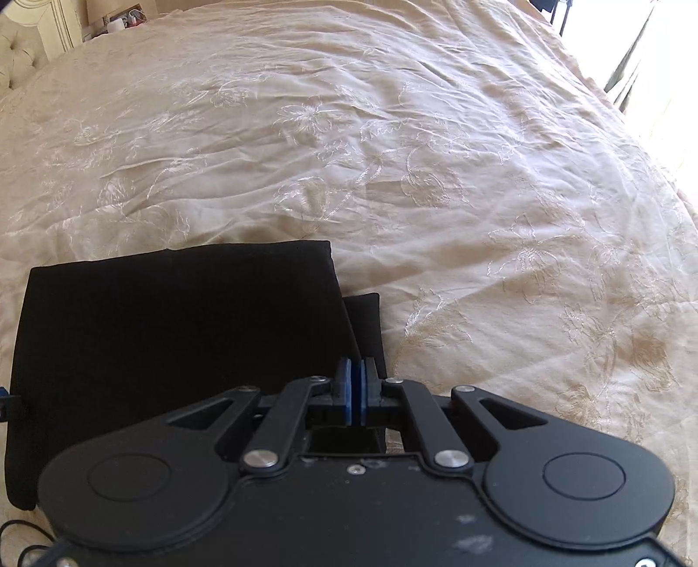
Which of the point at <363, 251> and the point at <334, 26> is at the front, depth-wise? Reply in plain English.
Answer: Of the point at <334, 26> and the point at <363, 251>, the one nearer the lens is the point at <363, 251>.
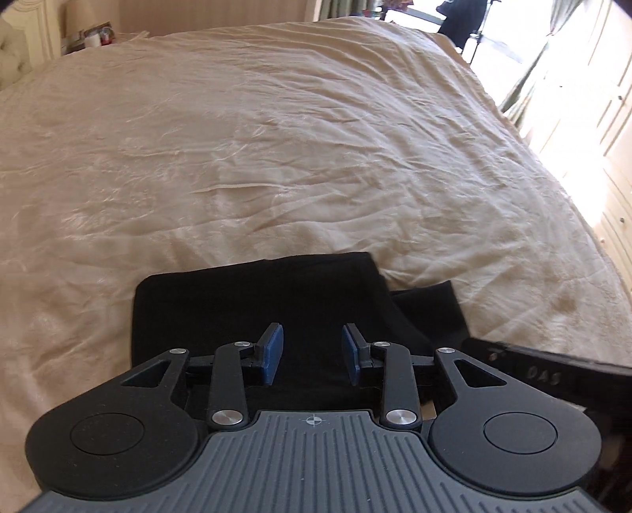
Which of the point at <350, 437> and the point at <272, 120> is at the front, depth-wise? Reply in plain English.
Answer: Of the point at <272, 120> and the point at <350, 437>, the one nearer the lens is the point at <350, 437>.
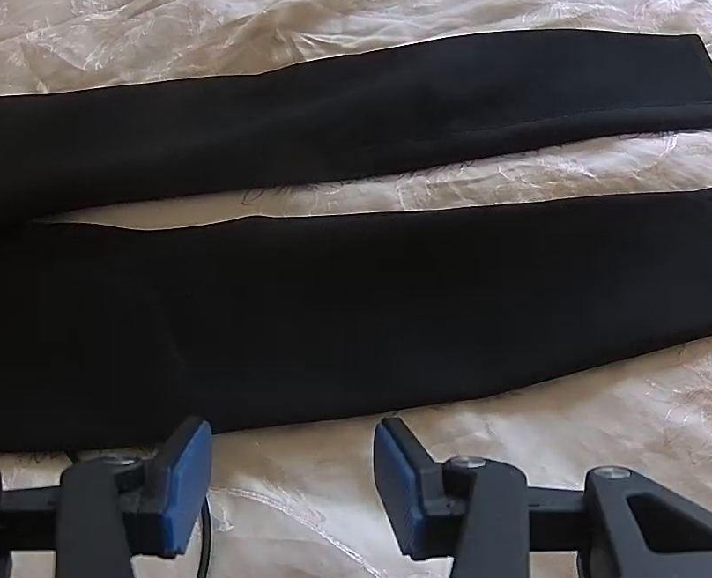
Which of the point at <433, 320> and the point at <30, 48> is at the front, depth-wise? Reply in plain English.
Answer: Of the point at <30, 48> and the point at <433, 320>, the one nearer the lens is the point at <433, 320>.
